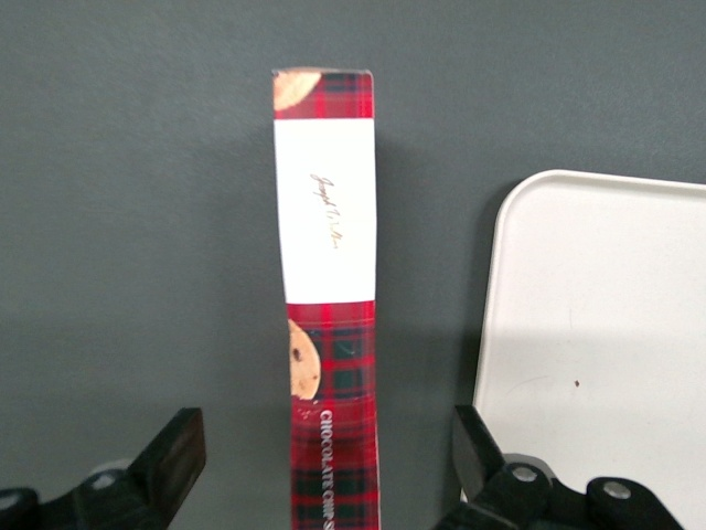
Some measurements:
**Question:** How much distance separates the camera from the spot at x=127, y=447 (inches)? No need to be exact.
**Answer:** Close to 10 inches.

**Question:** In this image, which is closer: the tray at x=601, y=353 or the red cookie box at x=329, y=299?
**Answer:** the red cookie box

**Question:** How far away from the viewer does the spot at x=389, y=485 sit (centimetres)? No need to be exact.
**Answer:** Its depth is about 28 centimetres.

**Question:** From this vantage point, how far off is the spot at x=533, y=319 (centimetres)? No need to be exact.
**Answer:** Its depth is about 26 centimetres.

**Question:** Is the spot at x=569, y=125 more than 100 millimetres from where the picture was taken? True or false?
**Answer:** True.

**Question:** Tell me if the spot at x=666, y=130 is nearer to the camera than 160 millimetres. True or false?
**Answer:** False.

